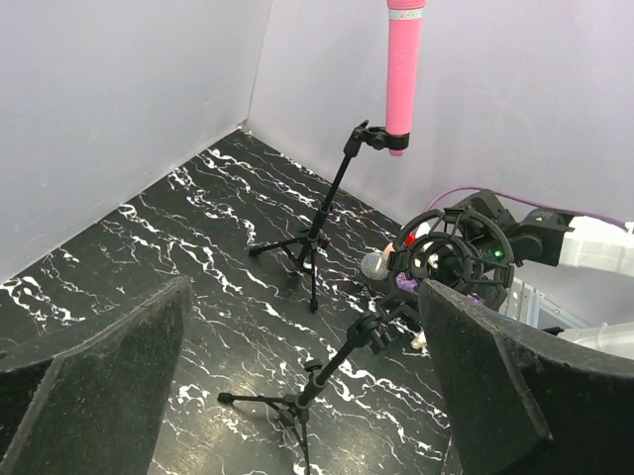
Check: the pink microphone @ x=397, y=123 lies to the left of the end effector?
No.

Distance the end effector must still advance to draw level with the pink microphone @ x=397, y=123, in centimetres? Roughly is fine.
34 cm.

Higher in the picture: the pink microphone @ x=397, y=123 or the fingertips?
The pink microphone @ x=397, y=123.

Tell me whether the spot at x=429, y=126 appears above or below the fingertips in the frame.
Above.

